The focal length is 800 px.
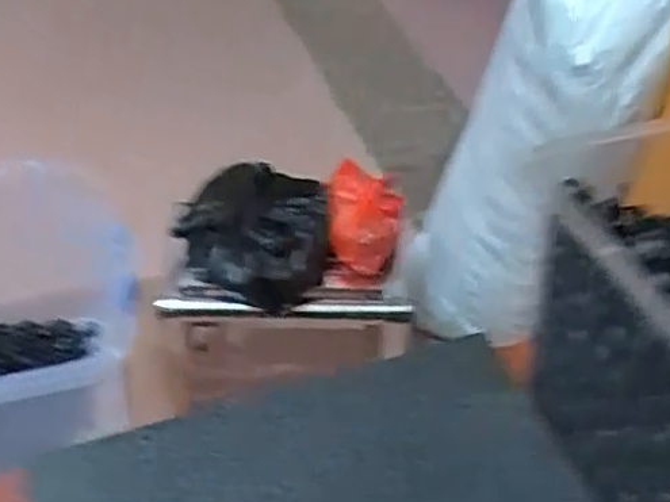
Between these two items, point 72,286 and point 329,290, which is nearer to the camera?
point 329,290

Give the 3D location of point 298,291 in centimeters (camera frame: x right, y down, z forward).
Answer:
(-4.3, 4.8, 93.2)

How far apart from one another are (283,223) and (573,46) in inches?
15.18

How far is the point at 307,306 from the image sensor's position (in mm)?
925

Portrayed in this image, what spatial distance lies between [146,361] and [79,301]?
5.31 inches

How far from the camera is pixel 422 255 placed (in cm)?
130.7

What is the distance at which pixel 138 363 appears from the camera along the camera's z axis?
1.156 metres

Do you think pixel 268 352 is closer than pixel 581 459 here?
No

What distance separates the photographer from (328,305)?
936 mm

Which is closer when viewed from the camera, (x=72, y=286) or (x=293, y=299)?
(x=293, y=299)

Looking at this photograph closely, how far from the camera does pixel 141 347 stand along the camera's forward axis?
1.137 metres

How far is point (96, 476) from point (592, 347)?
0.789 feet

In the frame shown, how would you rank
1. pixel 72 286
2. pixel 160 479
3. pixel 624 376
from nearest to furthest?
pixel 624 376 < pixel 160 479 < pixel 72 286

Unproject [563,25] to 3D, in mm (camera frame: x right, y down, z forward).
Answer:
(212, -209, 735)

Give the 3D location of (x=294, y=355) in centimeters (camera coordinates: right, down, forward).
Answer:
(-5.6, 14.3, 109.2)

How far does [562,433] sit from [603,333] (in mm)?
68

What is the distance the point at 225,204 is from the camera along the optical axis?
966 mm

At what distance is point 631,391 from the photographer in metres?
0.339

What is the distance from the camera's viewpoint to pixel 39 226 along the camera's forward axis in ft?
3.529

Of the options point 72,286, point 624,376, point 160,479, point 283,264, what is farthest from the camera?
point 72,286

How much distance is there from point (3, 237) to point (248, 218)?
382 millimetres

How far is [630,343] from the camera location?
1.097ft

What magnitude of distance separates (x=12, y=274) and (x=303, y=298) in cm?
44.4
